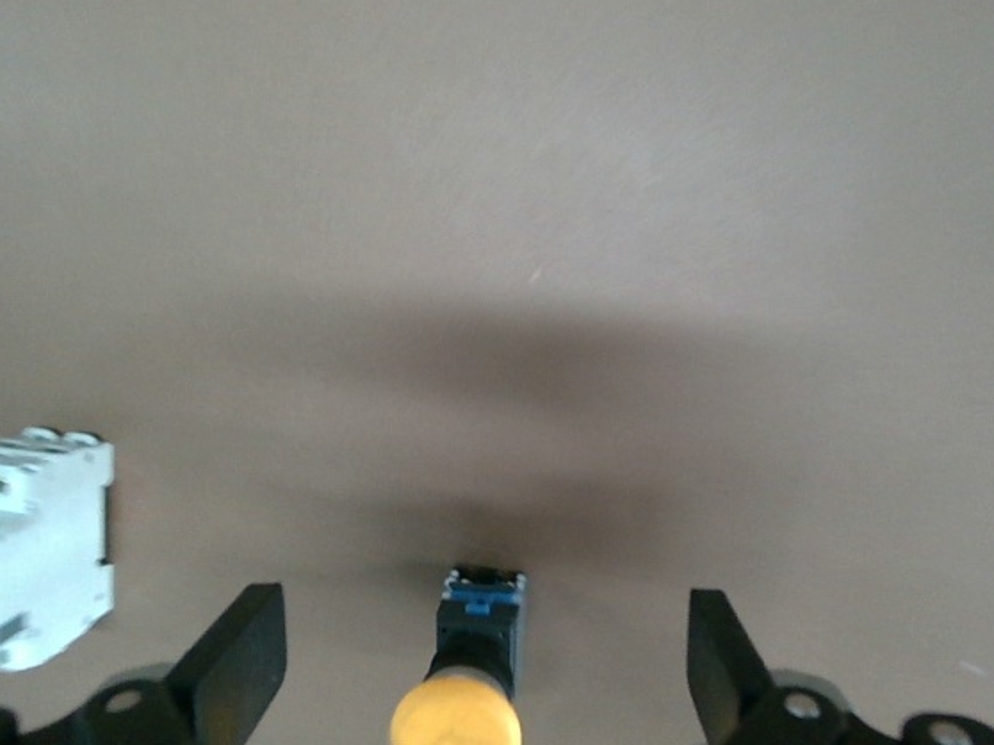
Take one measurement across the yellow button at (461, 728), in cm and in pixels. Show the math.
True span ≈ 3.7 cm
Edges: (391, 728), (519, 728)
Span in the image = 519 - 391 = 128 px
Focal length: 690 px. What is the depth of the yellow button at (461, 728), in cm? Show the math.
Depth = focal length · true span / span in the image = 690 · 3.7 / 128 = 19.9 cm
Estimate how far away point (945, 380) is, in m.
0.252
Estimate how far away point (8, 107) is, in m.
0.260
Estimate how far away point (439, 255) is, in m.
0.257
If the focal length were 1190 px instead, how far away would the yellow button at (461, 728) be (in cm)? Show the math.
Depth = focal length · true span / span in the image = 1190 · 3.7 / 128 = 34.4 cm
